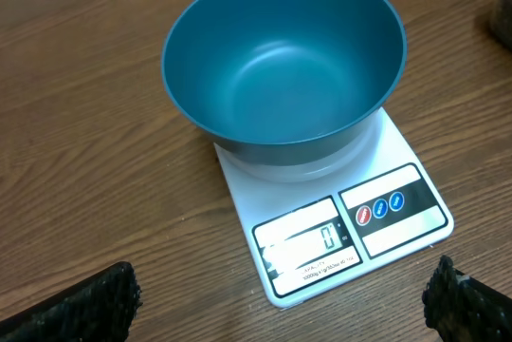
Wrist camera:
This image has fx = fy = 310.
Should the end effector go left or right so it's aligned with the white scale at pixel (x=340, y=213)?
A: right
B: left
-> A
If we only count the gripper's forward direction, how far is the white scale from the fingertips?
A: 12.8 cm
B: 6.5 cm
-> A
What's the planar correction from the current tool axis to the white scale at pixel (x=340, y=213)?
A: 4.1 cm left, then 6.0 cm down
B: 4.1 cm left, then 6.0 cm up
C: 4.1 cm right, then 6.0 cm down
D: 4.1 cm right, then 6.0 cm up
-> C
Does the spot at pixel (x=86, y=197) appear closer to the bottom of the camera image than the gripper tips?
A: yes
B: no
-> B
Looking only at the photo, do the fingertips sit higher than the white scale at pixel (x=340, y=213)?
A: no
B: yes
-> A
